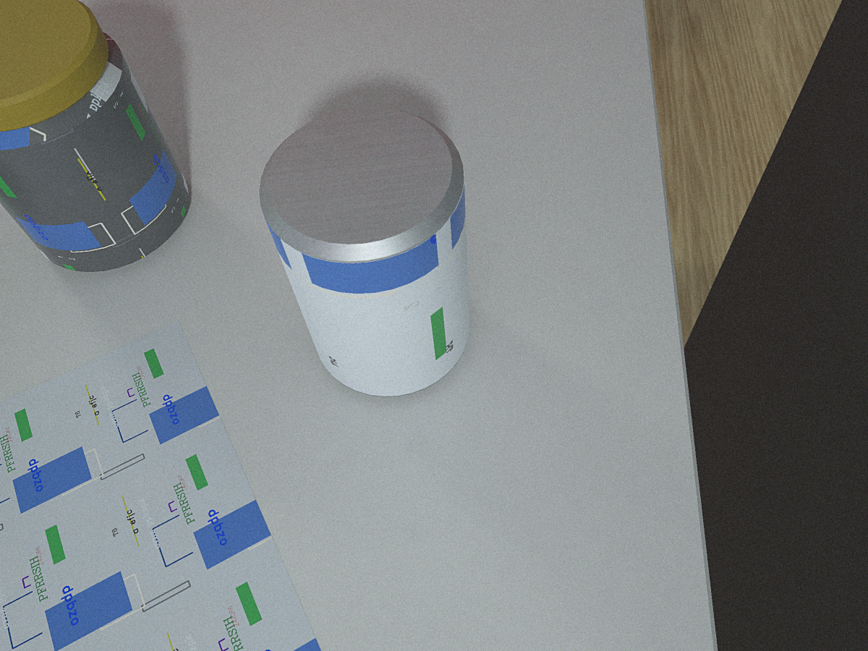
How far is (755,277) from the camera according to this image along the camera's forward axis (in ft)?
2.089

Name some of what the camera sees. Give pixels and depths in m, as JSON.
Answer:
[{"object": "can", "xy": [374, 245], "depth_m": 0.245}]

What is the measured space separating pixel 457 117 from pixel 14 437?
0.932ft

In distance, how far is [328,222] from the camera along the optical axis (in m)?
0.250

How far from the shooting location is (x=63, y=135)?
30.9 cm

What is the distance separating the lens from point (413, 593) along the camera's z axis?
11.44 inches

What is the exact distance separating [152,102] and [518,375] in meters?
0.289

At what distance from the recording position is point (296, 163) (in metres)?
0.266

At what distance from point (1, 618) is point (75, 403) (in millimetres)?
95

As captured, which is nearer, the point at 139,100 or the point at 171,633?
the point at 171,633

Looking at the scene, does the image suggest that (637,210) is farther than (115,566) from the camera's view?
Yes

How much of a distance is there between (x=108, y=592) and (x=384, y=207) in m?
0.193

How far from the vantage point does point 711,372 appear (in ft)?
2.493

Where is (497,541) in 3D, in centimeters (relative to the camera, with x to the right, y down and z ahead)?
(2.6, 8.8, 29.9)

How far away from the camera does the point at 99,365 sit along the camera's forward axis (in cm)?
35.5

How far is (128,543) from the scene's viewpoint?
12.12 inches

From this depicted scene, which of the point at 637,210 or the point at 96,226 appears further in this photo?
the point at 637,210

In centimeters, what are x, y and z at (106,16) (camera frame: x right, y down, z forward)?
(-22.3, -21.0, 50.2)
